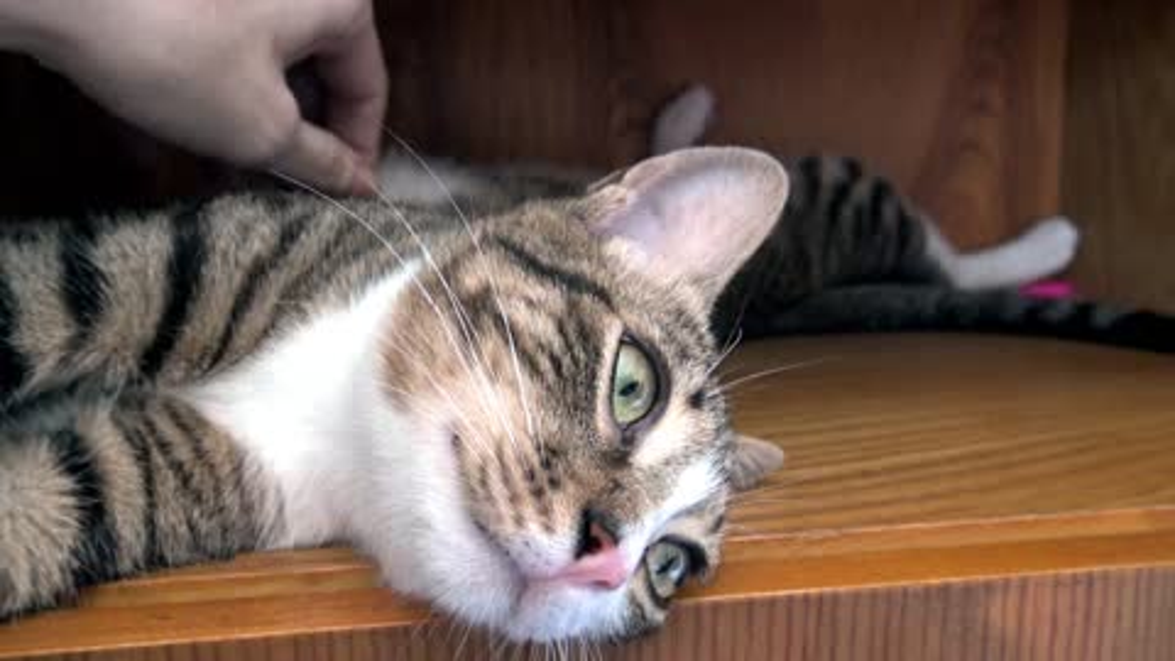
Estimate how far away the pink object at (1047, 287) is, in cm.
38.9
